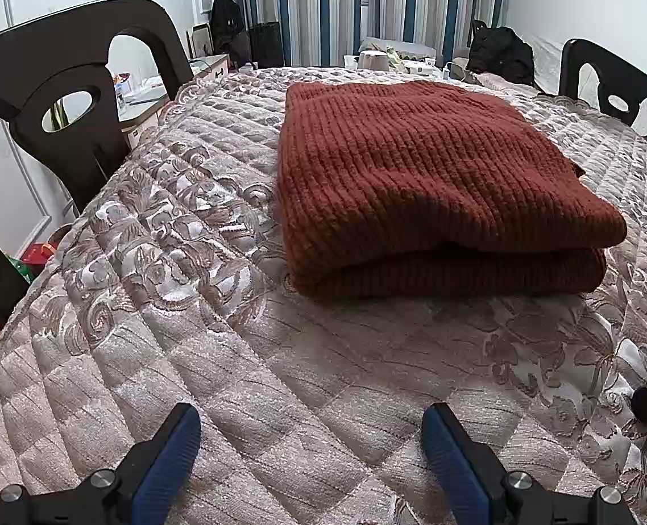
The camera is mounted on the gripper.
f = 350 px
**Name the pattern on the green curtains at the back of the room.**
Stripes, but the curtains aren't green; they're blue, white and grey.

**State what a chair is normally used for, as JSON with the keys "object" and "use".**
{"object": "chair", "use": "sitting on"}

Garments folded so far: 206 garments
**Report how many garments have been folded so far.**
206 garments

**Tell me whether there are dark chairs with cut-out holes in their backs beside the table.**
Yes, dark chairs with cut-out backs stand beside the table.

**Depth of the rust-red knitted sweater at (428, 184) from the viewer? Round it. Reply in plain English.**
Its depth is about 13 cm.

